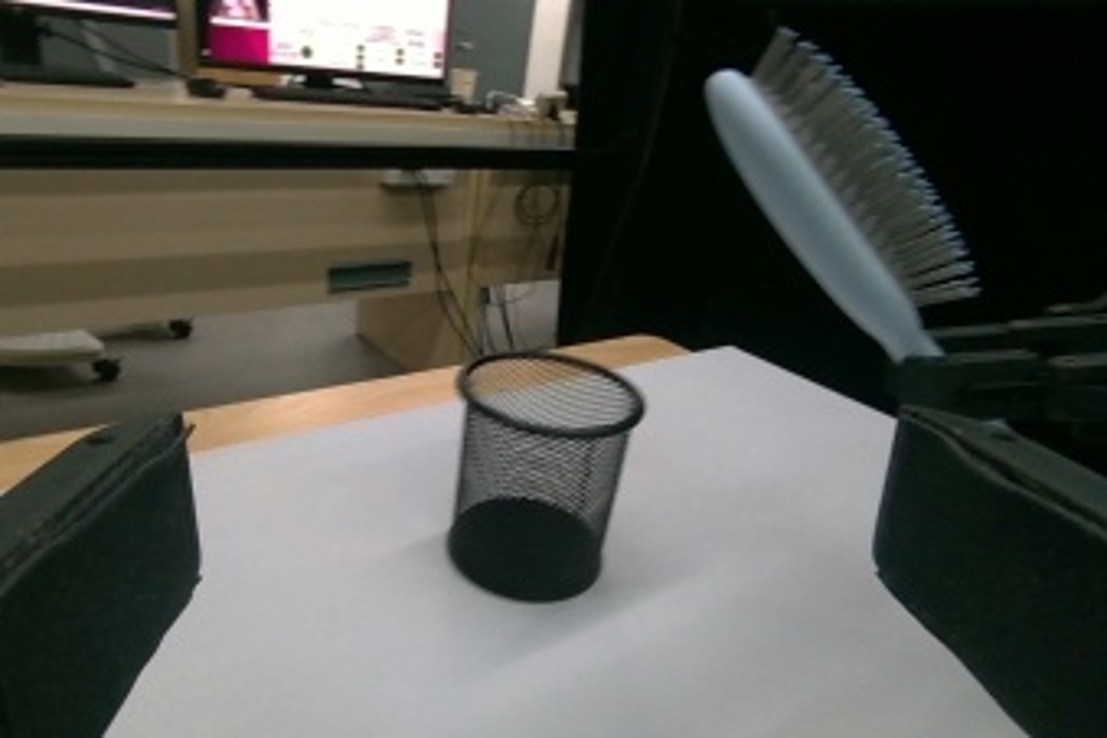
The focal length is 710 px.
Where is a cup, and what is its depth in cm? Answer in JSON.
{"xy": [530, 468], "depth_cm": 31.4}
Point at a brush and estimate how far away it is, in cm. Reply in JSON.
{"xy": [827, 171], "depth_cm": 23.6}
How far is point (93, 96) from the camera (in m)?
1.268
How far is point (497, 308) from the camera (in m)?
1.953
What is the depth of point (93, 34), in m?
1.651
